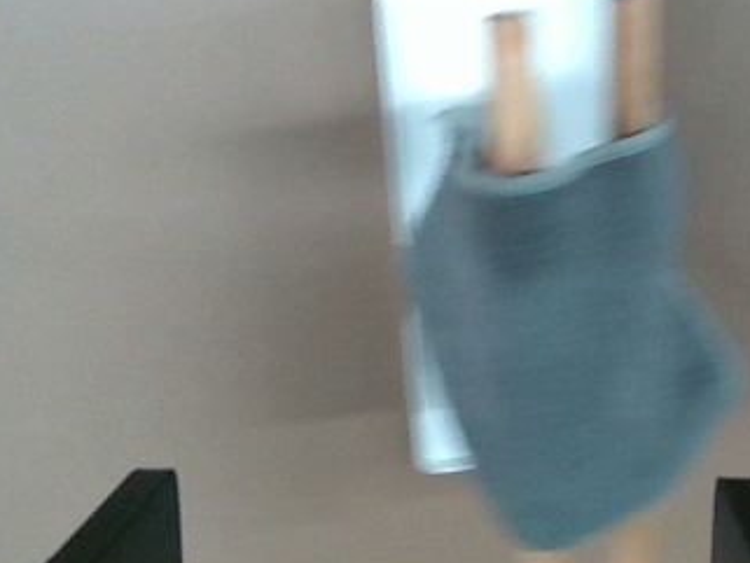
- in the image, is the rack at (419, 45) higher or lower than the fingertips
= higher
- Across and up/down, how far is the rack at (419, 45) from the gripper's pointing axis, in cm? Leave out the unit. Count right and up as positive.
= (-2.7, 10.1)
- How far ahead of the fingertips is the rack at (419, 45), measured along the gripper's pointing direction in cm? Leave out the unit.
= 22.2
